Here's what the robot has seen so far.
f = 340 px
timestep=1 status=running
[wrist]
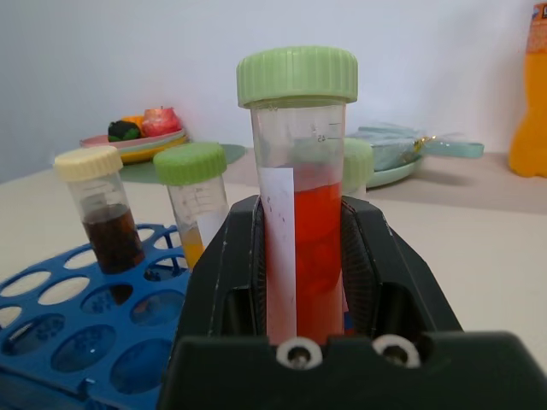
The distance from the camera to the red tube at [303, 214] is 86 mm.
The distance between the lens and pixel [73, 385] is 127 mm.
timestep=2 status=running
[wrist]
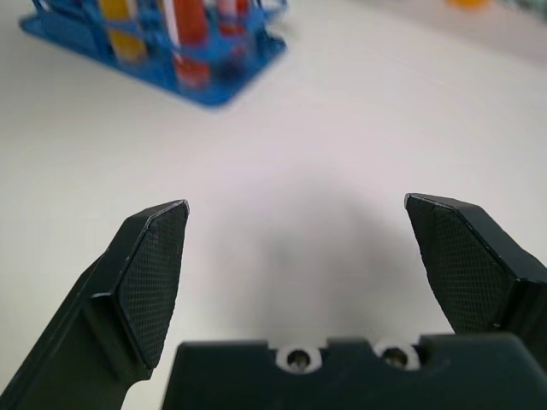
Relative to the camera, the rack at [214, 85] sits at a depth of 283 mm.
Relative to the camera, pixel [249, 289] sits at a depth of 161 mm.
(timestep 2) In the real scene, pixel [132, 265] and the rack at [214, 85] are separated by 244 mm, point to point.
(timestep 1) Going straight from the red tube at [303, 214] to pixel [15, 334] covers 171 mm.
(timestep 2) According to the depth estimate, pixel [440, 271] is 84 mm from the camera.
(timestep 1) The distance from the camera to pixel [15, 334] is 168 mm.
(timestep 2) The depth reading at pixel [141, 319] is 68 mm.
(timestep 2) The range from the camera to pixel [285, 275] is 169 mm.
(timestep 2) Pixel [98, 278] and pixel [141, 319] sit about 13 mm from each other.
